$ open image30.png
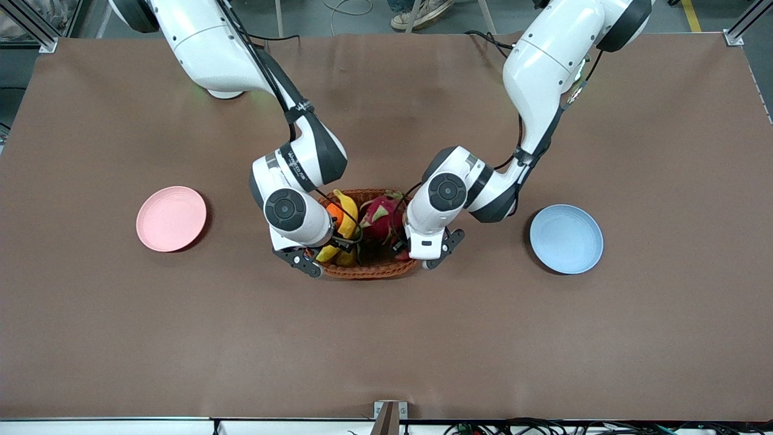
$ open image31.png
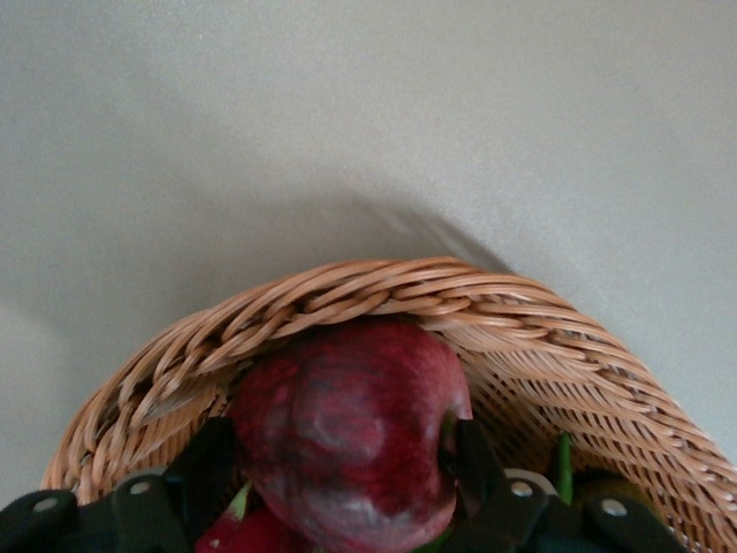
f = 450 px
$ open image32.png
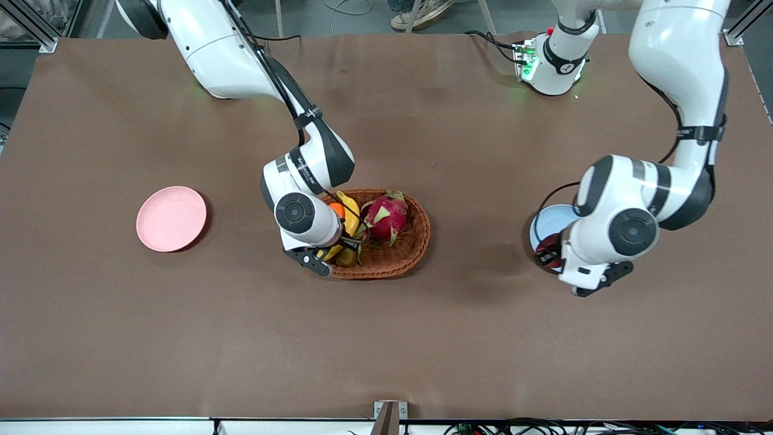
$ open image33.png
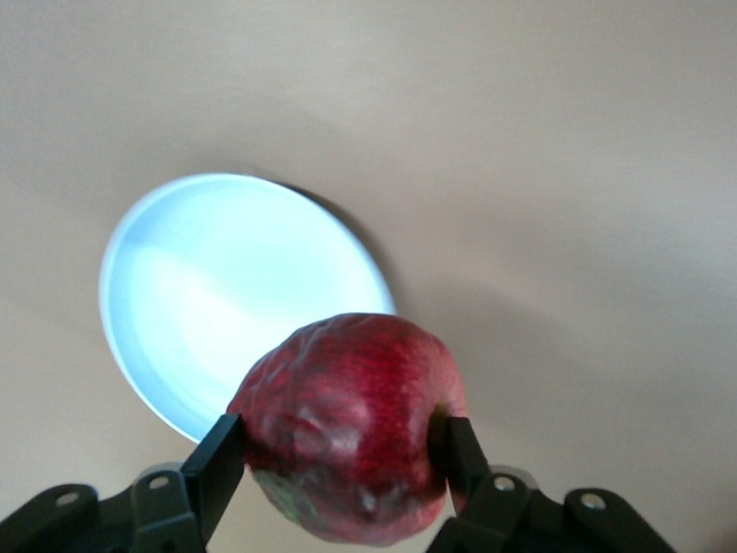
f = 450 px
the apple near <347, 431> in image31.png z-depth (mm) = 127
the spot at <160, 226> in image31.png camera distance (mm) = 180
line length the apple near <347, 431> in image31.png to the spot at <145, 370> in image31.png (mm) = 59
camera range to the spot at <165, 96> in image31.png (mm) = 165
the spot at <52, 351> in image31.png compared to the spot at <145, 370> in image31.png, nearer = spot at <145, 370> in image31.png
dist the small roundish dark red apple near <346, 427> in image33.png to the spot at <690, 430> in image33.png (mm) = 263
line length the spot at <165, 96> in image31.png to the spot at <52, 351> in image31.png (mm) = 120
